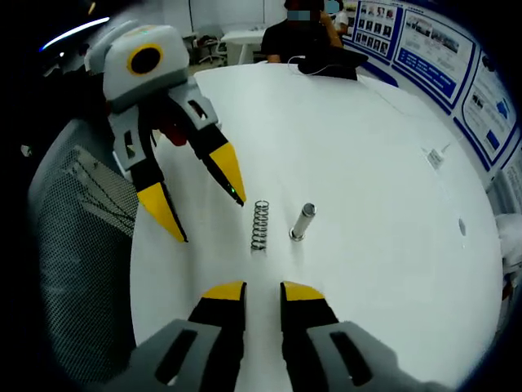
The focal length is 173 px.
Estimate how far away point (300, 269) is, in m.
0.161
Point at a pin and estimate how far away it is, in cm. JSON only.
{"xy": [301, 221], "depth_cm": 13.8}
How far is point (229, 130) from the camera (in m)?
0.262
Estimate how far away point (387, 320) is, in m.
0.123
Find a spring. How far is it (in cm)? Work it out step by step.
Position in the image: (260, 225)
Endpoints: (258, 250), (261, 199)
Size in pixels = √((261 - 258)² + (250 - 199)²) = 51 px
True size ≈ 5.6 cm
Depth = focal length × true size / size in pixels = 173 × 5.6 / 51 = 19.0 cm
